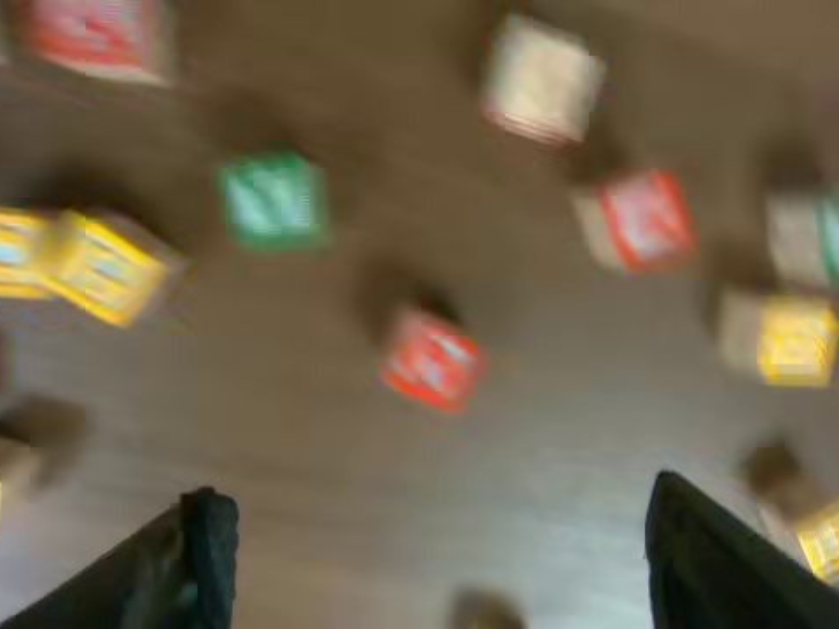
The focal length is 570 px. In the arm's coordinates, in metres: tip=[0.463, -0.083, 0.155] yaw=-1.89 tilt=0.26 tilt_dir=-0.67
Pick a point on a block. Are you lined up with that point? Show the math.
Block: at (547, 76)
Where the gripper would land: (387, 314)
Offset right in the image ≈ 0.060 m
Offset up in the image ≈ 0.097 m
Image right, in the arm's axes = (cos(yaw), sin(yaw)) = (cos(-1.89), sin(-1.89)) = (-0.314, -0.949)
Image up, in the arm's axes = (-sin(yaw), cos(yaw)) = (0.949, -0.314)
Move = offset right × image right + offset up × image up = 0.060 × (-0.314, -0.949) + 0.097 × (0.949, -0.314) = (0.073, -0.087) m
Target = tip + move = (0.463, -0.083) + (0.073, -0.087) = (0.536, -0.170) m
Length of the move = √(0.073² + (-0.087)²) = 0.114 m
Lined up (within 0.02 m)? 0.114 ≥ 0.02, so no
